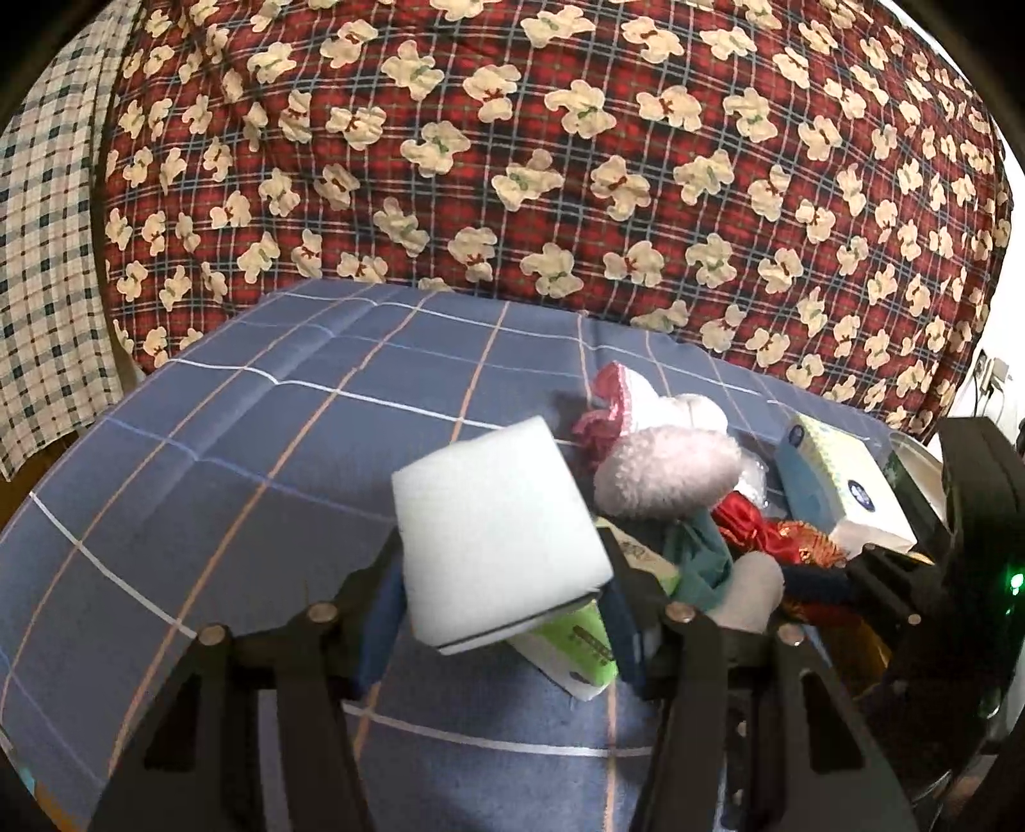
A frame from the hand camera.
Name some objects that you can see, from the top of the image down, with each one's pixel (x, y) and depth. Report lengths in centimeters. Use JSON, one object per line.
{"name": "plush toy", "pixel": [655, 456], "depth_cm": 16.3}
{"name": "red satin pouch", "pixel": [742, 525], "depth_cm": 18.6}
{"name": "green tissue packet", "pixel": [573, 649], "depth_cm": 11.7}

